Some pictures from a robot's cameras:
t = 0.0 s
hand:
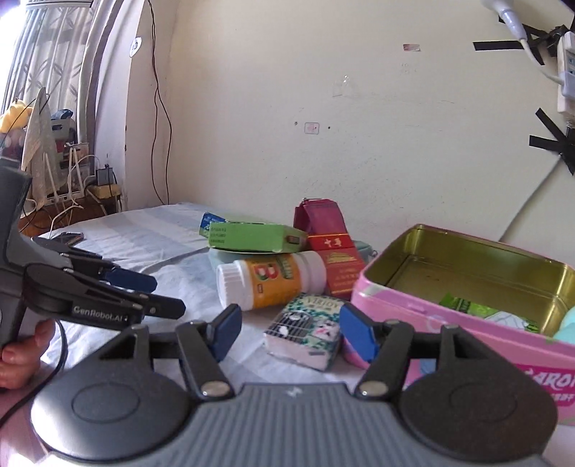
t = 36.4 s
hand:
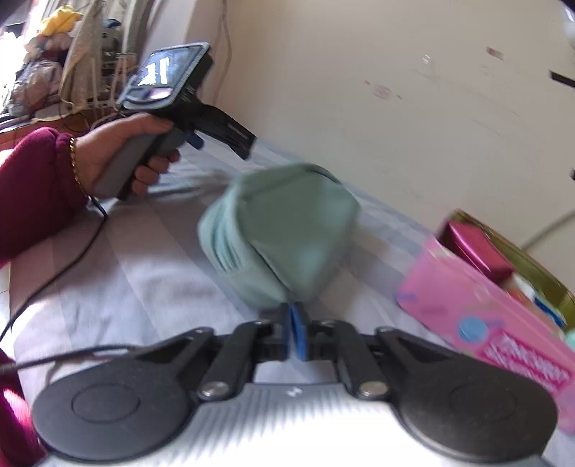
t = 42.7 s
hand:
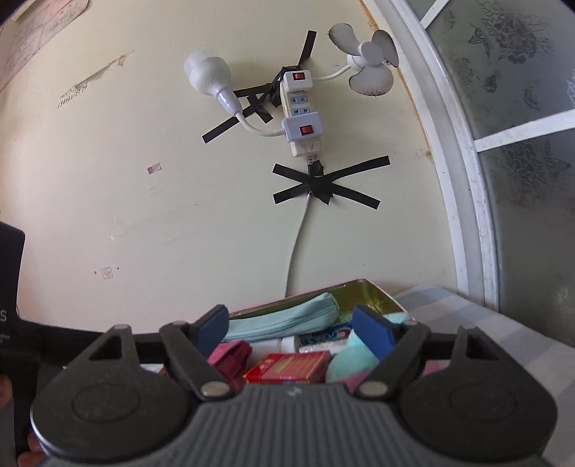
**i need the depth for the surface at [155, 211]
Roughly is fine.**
49 cm

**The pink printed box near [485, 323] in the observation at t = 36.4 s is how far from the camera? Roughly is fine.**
17 cm

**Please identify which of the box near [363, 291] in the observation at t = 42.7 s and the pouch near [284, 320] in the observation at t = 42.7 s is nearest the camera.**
the pouch

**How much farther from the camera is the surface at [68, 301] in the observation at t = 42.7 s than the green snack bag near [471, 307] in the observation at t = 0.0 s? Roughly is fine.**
27 cm

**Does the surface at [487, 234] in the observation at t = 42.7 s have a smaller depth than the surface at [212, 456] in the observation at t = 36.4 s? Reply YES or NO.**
NO

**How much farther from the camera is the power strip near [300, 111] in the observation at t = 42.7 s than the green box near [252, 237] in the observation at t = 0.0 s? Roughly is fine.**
18 cm

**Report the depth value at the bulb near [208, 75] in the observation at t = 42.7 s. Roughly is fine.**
39 cm

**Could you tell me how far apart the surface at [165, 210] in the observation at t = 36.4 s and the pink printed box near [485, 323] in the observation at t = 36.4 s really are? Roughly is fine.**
33 cm

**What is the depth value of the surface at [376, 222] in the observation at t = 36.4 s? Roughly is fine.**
41 cm

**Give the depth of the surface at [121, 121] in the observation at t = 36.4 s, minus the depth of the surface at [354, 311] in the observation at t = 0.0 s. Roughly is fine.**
7 cm

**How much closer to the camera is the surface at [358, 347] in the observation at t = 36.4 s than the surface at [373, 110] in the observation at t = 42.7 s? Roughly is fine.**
40 cm

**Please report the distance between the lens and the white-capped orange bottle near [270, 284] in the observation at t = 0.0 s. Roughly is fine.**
25 cm

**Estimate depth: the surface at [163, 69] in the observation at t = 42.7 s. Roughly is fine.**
45 cm

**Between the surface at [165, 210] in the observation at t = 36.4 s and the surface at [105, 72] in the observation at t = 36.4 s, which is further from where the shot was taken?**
the surface at [105, 72] in the observation at t = 36.4 s

